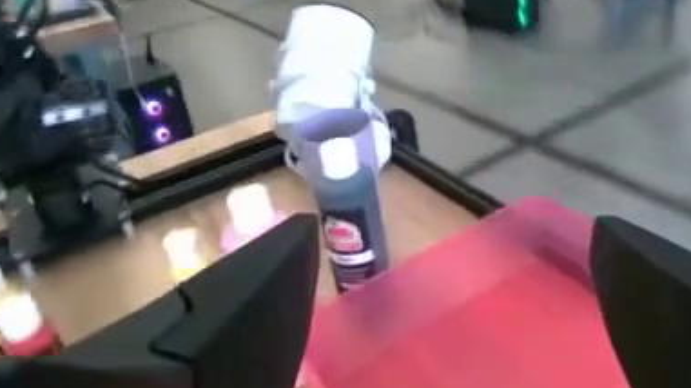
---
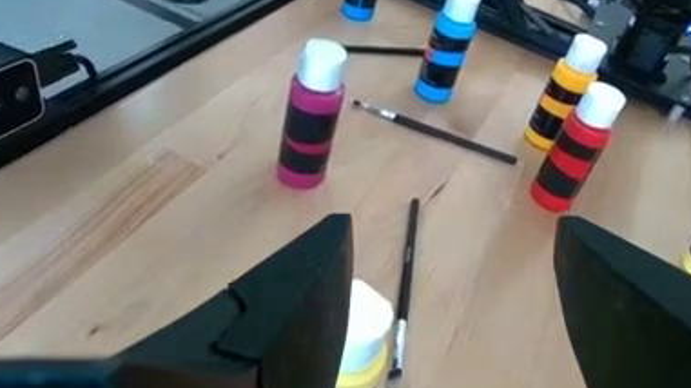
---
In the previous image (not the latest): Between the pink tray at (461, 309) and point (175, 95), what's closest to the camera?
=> pink tray at (461, 309)
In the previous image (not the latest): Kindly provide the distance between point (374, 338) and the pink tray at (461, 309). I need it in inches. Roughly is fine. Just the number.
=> 3
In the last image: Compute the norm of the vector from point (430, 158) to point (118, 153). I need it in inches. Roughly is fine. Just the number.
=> 9
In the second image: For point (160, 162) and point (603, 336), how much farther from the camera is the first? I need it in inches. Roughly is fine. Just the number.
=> 12
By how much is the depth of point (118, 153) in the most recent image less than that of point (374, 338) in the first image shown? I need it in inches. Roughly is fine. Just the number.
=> 3
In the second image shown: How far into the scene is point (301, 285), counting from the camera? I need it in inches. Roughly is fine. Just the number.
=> 3
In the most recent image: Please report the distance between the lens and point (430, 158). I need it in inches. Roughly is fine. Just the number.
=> 18
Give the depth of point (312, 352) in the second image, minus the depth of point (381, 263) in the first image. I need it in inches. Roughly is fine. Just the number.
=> -16
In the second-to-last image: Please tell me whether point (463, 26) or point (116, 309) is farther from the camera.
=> point (463, 26)
